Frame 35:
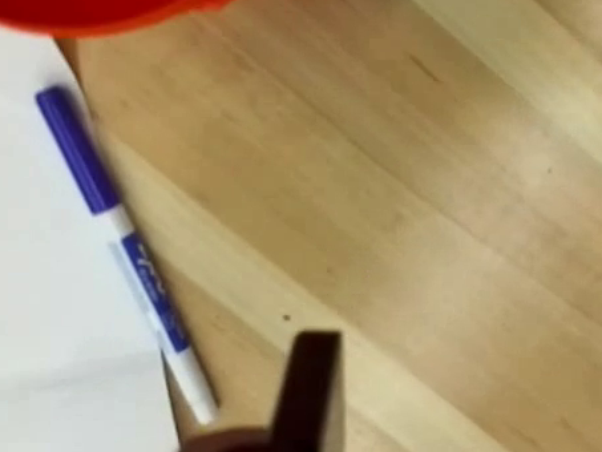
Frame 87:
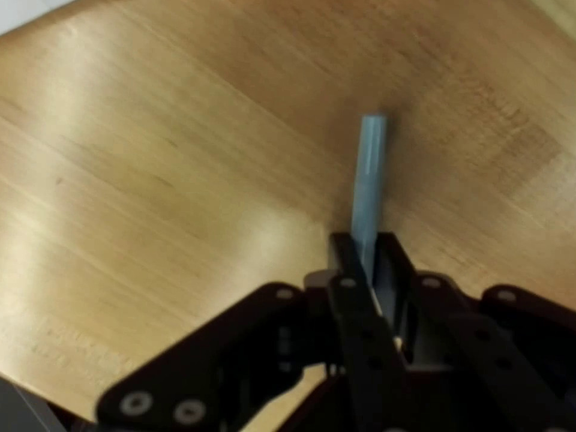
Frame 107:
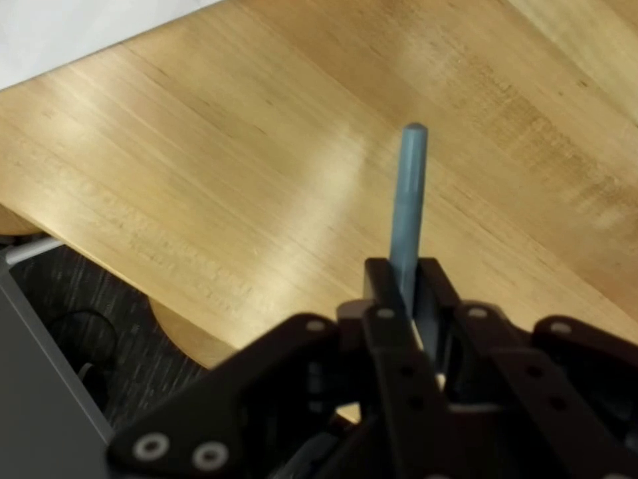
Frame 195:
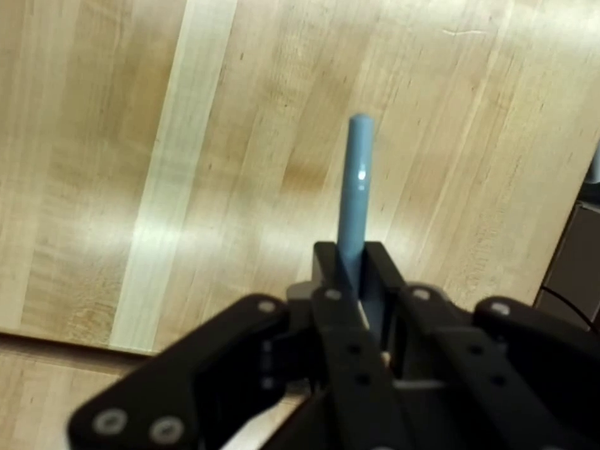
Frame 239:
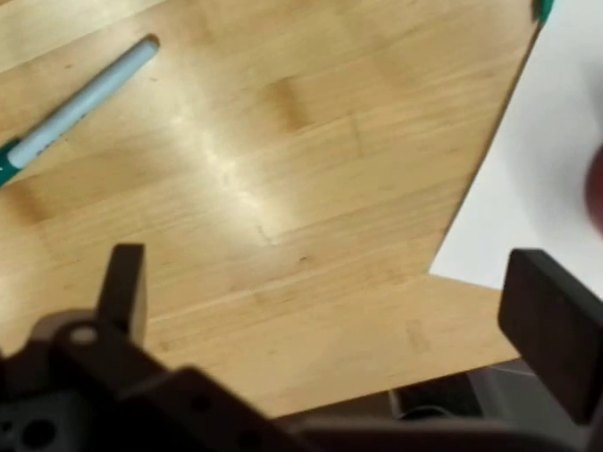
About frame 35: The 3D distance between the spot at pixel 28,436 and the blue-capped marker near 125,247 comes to 9.4 centimeters.
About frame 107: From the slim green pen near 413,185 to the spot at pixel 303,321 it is 6.5 centimeters.
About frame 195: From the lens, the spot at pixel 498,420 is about 7.8 centimeters away.
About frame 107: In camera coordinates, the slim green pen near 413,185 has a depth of 16.0 centimeters.
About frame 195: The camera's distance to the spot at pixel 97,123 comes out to 24.7 centimeters.
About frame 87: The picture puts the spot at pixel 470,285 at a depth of 18.2 centimeters.
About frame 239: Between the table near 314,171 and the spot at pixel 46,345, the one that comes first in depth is the spot at pixel 46,345.
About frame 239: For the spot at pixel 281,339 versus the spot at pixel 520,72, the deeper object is the spot at pixel 281,339.
